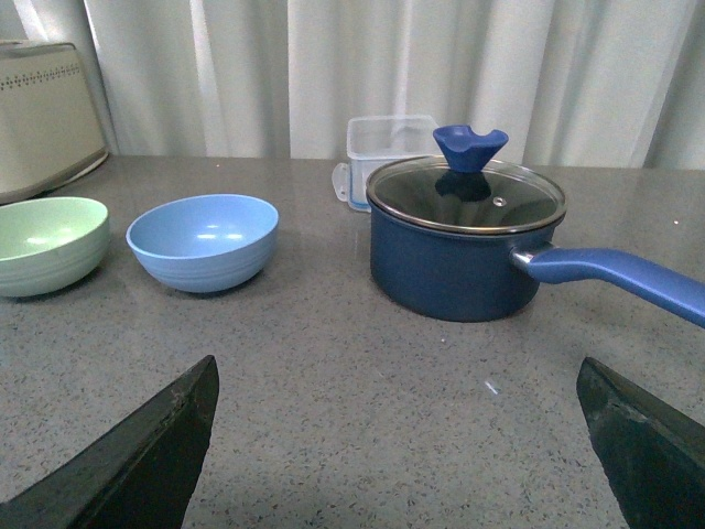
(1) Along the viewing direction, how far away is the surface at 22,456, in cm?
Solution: 25.8 centimetres.
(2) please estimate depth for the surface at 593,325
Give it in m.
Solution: 0.360 metres.
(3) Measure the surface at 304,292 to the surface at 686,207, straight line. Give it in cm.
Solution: 53.2 centimetres.
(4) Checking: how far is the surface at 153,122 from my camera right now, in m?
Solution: 0.740 metres.
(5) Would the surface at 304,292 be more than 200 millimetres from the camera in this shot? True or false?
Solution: True.
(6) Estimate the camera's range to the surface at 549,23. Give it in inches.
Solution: 24.3 inches.
